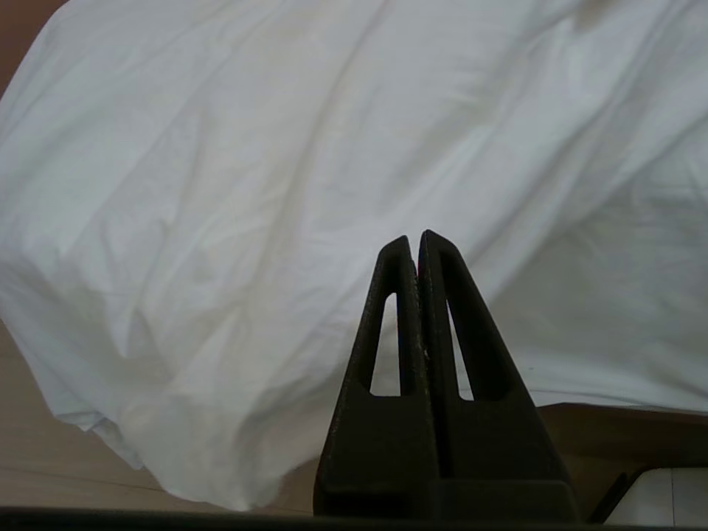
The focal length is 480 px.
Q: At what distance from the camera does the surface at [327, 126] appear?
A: 0.210 m.
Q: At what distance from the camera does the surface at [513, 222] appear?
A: 0.221 m.
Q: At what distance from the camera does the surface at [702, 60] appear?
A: 0.277 m.
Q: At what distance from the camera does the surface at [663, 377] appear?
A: 0.425 m.
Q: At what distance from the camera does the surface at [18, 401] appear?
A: 0.921 m.
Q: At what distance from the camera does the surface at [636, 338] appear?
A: 0.408 m.
